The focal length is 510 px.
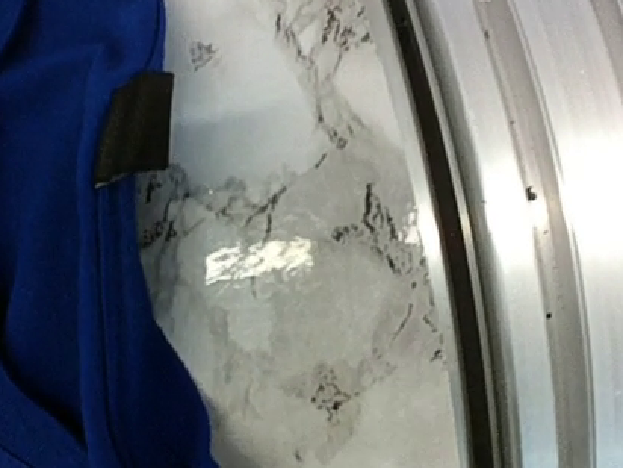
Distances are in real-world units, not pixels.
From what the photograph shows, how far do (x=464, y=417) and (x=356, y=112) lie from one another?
0.065 meters

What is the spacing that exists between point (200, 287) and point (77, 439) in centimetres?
4.3

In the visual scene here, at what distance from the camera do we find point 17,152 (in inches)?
3.96

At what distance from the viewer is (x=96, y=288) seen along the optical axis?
0.303ft

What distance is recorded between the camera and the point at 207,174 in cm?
10.1

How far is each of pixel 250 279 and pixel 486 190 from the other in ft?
0.165

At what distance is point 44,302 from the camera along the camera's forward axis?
0.315 ft

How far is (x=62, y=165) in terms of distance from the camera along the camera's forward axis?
0.323ft

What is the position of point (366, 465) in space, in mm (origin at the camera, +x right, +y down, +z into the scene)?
(12, 47, 97)

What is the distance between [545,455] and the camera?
9.5 centimetres

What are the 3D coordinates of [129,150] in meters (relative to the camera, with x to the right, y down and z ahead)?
(-0.034, -0.016, 0.090)

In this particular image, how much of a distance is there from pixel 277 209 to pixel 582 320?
0.067 m

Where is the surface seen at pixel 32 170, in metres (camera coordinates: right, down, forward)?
(-0.061, -0.015, 0.100)

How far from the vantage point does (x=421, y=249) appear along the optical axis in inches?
3.83

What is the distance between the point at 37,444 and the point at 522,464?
10.6cm

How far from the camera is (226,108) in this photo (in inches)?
3.99

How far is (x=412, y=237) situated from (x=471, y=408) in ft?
0.122

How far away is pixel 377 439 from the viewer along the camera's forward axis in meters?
0.097
